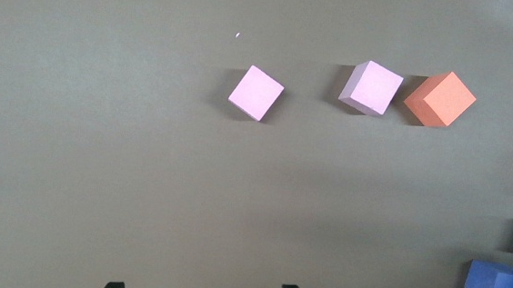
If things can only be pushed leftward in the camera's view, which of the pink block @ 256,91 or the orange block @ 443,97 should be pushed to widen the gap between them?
the pink block

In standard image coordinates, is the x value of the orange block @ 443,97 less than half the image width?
no

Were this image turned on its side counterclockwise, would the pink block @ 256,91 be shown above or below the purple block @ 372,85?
below

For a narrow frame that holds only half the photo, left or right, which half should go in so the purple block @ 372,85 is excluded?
left

